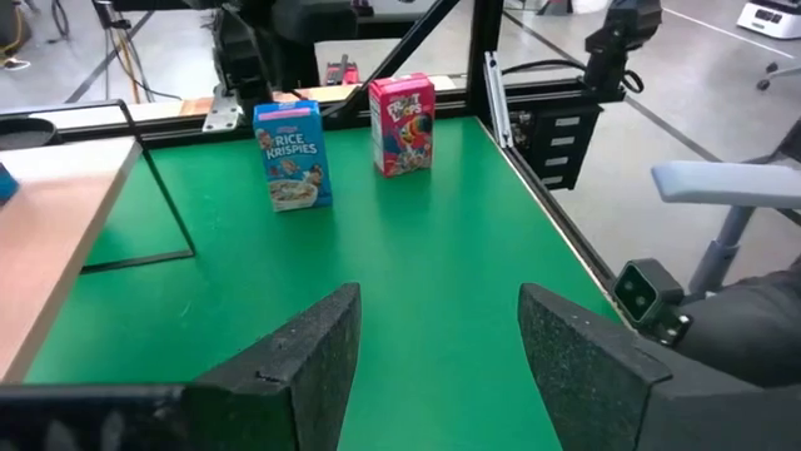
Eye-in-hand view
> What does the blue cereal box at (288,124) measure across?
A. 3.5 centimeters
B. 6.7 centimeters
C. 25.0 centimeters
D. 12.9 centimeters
B. 6.7 centimeters
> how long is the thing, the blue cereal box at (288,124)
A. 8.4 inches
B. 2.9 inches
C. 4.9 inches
C. 4.9 inches
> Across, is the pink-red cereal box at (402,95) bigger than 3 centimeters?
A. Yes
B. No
A. Yes
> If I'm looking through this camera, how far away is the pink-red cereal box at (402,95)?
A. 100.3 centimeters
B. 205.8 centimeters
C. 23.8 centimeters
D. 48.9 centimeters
D. 48.9 centimeters
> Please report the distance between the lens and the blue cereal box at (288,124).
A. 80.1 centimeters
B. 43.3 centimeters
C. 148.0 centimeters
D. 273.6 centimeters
B. 43.3 centimeters
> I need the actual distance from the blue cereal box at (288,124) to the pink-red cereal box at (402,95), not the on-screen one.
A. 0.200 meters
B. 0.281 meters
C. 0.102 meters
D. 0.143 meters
D. 0.143 meters
